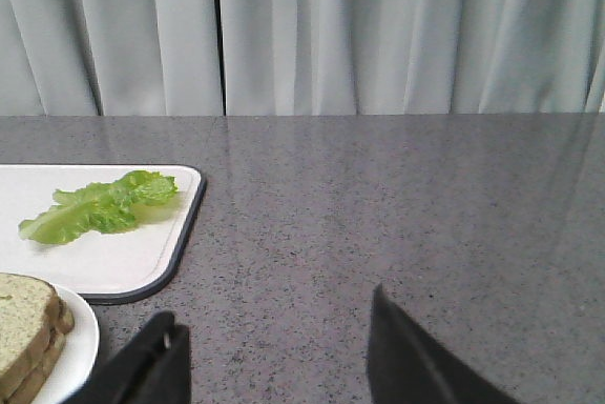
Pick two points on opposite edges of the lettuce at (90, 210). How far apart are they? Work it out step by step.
Real size: about 15.1 cm
Edges: (19, 228), (177, 189)
Apparent size = sqrt((177 - 19)^2 + (228 - 189)^2) = 163 px
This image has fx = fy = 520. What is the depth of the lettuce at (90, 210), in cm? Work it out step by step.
Depth = focal length * real size / apparent size = 520 * 15.1 / 163 = 48.2 cm
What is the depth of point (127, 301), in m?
0.425
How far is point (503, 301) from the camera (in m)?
0.415
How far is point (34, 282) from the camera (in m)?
0.386
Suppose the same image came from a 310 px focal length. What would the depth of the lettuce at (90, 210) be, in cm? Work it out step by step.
Depth = focal length * real size / apparent size = 310 * 15.1 / 163 = 28.7 cm
